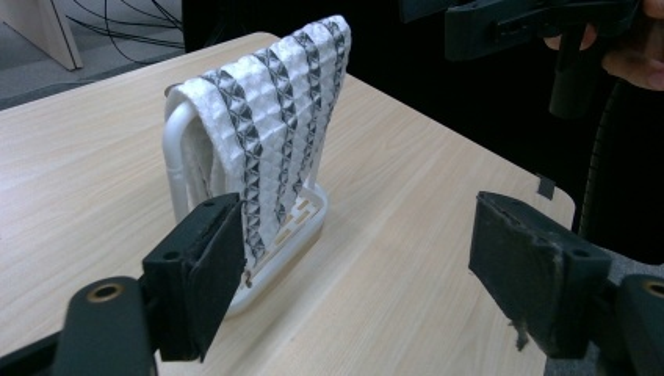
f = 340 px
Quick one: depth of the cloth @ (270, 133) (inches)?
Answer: 7.0 in
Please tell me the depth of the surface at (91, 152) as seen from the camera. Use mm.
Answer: 362 mm
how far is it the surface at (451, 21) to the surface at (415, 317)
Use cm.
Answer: 24.8 cm
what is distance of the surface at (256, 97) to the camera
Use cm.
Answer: 16.6 cm
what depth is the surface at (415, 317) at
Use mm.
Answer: 309 mm
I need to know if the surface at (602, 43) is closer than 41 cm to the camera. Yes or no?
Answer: Yes
